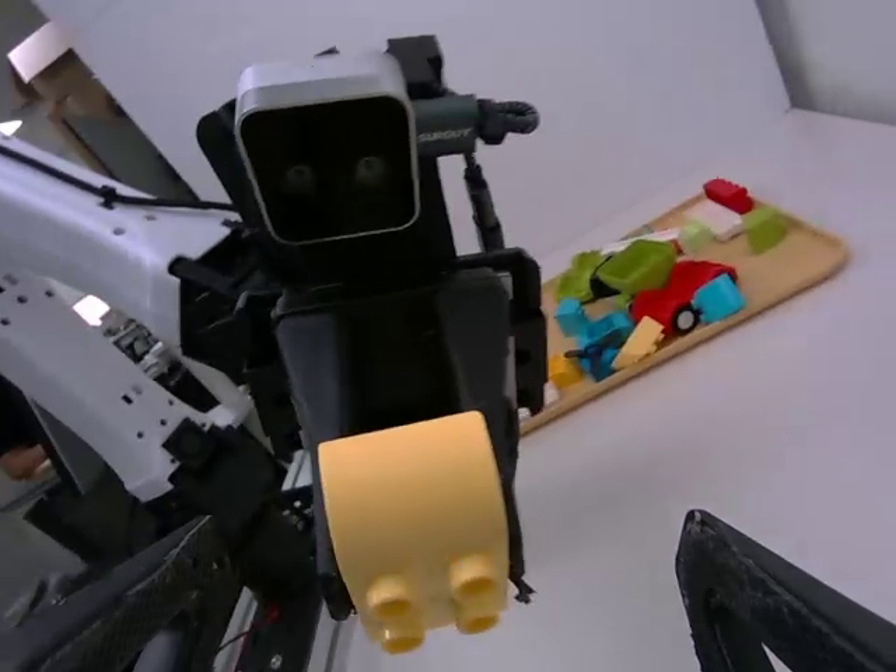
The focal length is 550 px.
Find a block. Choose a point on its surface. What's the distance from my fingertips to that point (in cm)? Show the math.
Where the fingertips would meet: pixel (453, 543), depth ~ 9.5 cm
Block: pixel (416, 518), depth ~ 10.1 cm
Ahead = object depth - fingertip depth = 10.1 - 9.5 = 0.6 cm
Right of the fingertips ~ -0.7 cm
Down from the fingertips ~ -0.2 cm
Total distance = sqrt(ahead**2 + right**2 + down**2) = sqrt(0.6**2 + (-0.7)**2 + (-0.2)**2) = 0.9 cm
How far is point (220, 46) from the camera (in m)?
0.709
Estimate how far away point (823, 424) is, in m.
0.363
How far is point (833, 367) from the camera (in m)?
0.393
